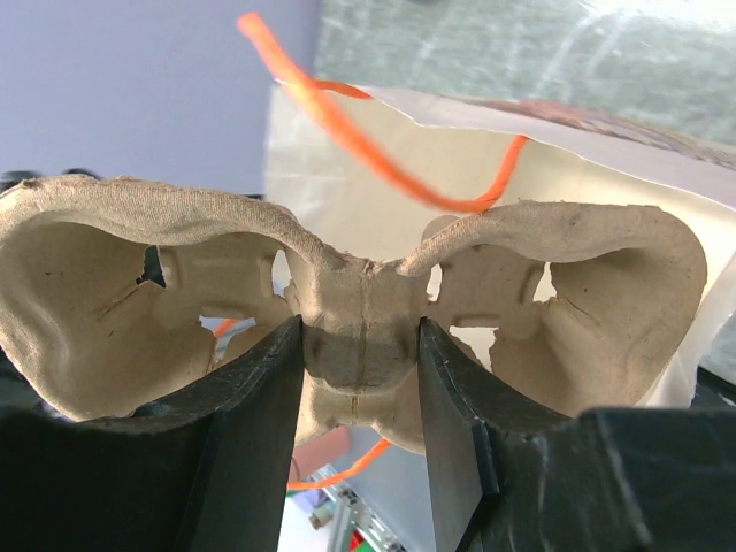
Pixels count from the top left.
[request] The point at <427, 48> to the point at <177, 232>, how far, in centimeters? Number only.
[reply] 43.4
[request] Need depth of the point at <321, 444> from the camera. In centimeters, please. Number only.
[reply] 71.7
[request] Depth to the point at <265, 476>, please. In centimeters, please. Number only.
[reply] 7.9
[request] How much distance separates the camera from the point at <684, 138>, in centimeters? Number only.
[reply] 32.5
